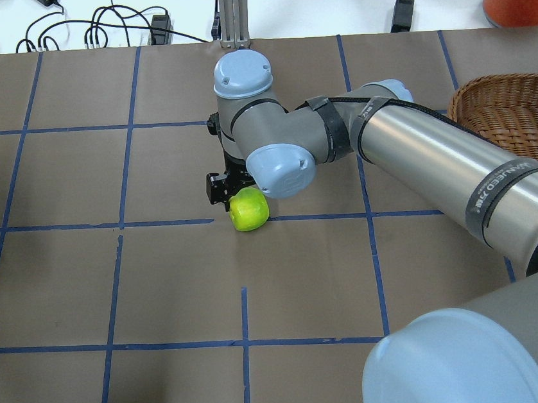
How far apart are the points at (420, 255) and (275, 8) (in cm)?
79.8
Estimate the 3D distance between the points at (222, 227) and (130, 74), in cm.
45.4
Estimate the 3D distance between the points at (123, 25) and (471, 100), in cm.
87.6
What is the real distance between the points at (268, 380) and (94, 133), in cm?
64.0
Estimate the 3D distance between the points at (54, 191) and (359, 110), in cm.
66.5
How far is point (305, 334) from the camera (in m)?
0.789
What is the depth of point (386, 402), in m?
0.258
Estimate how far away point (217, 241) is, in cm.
86.7
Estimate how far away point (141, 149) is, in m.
0.967
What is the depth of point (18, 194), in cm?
94.0
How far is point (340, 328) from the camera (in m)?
0.790
